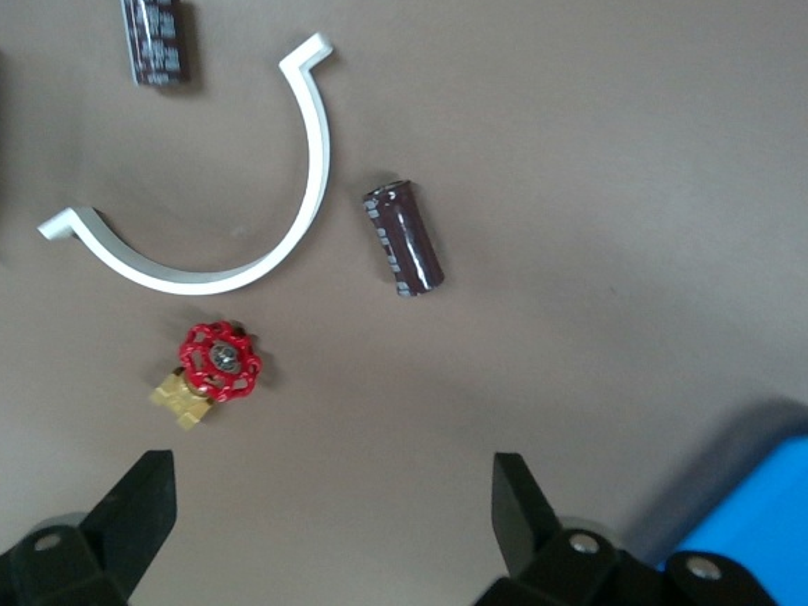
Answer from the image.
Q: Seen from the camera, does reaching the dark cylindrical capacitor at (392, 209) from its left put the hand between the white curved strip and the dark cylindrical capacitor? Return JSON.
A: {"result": "yes"}
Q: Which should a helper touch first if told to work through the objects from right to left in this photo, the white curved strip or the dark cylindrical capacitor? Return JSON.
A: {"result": "the dark cylindrical capacitor"}
